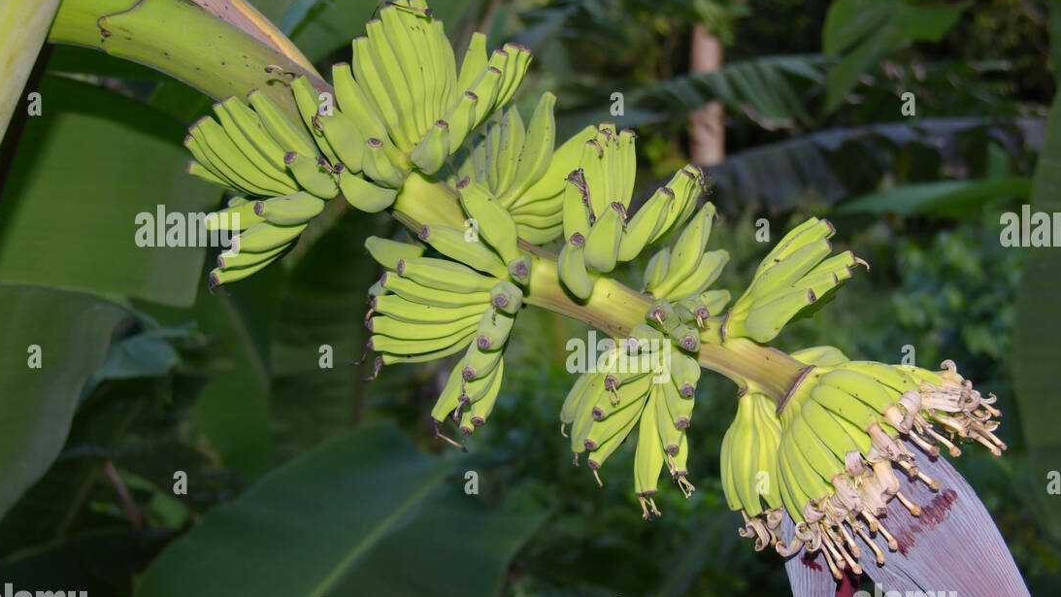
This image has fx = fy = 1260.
Give an estimate of the distance between the banana bunch @ <358, 136> and the banana inflorescence stem @ <632, 311>.
1) 245 mm
2) 484 mm
3) 955 mm
1) 245 mm
Distance, the unripe banana @ <462, 249> to pixel <443, 231>? Roughly is fine.
20 mm
Tell me how far into the scene the banana bunch @ <358, 136> sits, measured from the camera.
1) 202 mm
2) 437 mm
3) 947 mm
3) 947 mm
Where along the depth axis is the unripe banana @ <462, 249>, counting from the camera?
1) 951 mm
2) 2913 mm
3) 5098 mm
4) 1664 mm
1) 951 mm
How far apart are pixel <413, 333> and pixel <576, 285> in real space, point to point?
1) 60 mm
2) 104 mm
3) 312 mm
4) 180 mm
4) 180 mm
The banana inflorescence stem @ <632, 311> — depth?
1) 934 mm
2) 460 mm
1) 934 mm
